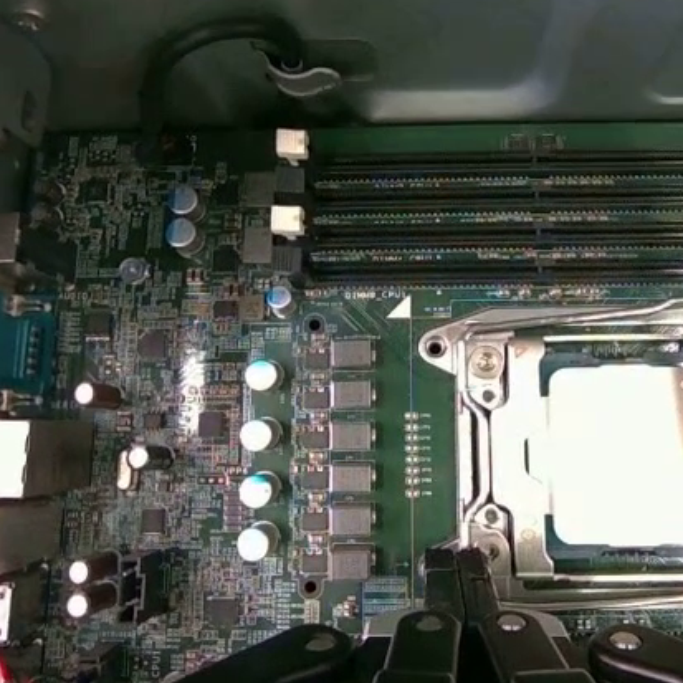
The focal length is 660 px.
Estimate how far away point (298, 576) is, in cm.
16.3
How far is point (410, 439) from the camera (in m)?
0.168
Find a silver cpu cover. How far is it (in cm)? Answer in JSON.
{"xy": [627, 478], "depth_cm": 15.8}
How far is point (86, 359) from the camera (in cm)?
17.3
